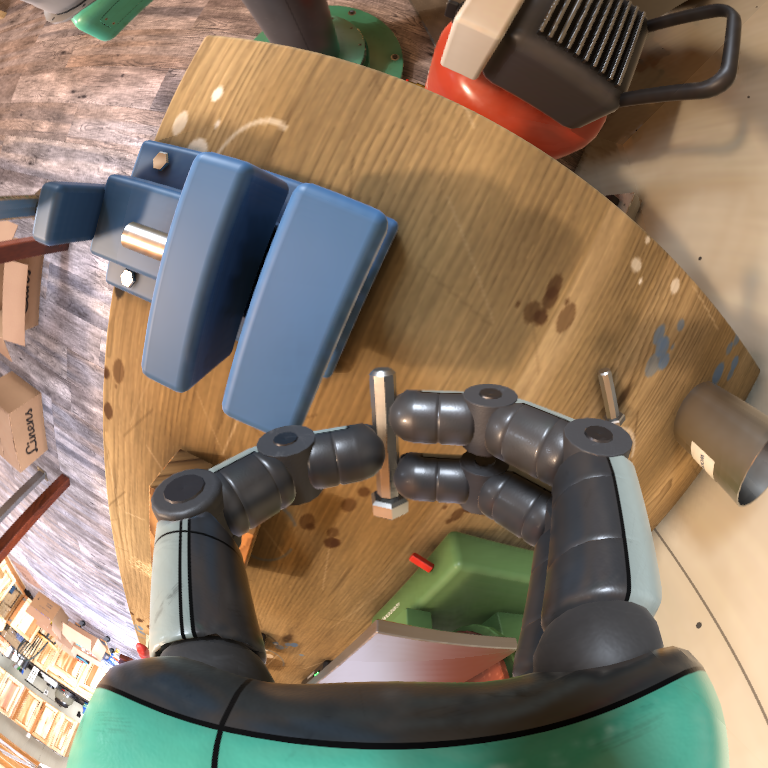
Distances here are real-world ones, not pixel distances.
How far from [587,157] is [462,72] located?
76.9cm

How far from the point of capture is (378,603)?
14.97 inches

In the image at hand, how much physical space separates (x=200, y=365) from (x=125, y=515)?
0.342m

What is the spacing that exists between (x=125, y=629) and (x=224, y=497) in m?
4.351

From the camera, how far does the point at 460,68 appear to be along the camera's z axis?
14.95 inches

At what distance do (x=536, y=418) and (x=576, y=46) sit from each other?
542 mm

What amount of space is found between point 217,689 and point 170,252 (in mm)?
149

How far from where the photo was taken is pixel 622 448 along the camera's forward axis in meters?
0.065

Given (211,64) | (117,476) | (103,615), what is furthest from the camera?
(103,615)

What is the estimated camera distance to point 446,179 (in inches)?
8.12

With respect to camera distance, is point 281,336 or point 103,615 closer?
point 281,336

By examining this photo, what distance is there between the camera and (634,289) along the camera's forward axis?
0.755 ft

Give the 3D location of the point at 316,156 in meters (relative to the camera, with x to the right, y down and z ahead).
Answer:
(-0.045, -0.152, 0.200)

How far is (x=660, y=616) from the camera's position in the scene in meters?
0.268

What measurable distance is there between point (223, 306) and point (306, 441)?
0.308ft

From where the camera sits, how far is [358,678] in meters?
0.218

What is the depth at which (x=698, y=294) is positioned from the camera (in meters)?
0.227

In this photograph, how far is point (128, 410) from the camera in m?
0.278

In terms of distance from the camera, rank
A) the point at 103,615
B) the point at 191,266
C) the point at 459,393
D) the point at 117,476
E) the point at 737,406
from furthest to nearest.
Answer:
1. the point at 103,615
2. the point at 117,476
3. the point at 737,406
4. the point at 191,266
5. the point at 459,393

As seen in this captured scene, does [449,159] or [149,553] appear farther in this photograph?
[149,553]

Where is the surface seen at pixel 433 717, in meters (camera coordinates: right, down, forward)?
(0.005, 0.031, 0.022)

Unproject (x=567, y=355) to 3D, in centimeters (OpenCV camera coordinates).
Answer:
(14.5, -2.3, 25.4)

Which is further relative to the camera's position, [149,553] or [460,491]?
[149,553]
